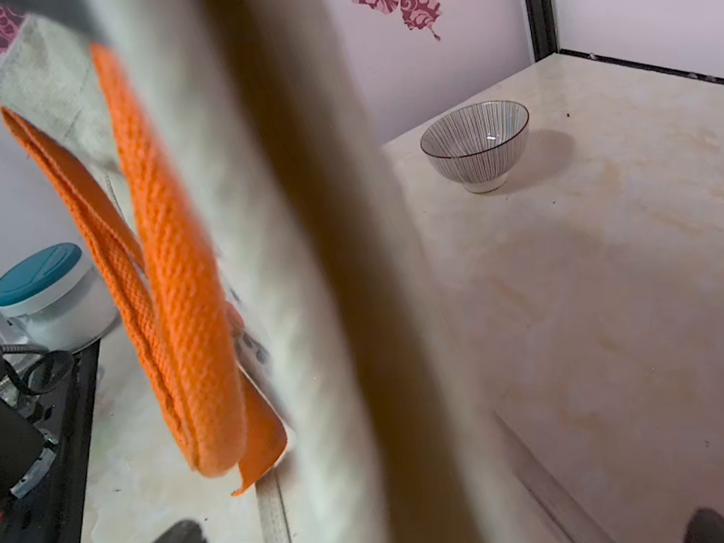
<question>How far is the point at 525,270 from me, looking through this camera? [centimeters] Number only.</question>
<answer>40.9</answer>
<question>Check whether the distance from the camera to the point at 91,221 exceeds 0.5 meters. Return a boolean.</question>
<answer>false</answer>
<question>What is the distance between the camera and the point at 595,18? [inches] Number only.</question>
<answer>26.6</answer>
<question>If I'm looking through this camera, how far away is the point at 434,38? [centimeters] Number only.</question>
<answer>74.1</answer>
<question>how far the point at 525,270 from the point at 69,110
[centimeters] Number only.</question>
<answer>32.8</answer>
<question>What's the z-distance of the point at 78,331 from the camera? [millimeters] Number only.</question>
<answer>573</answer>
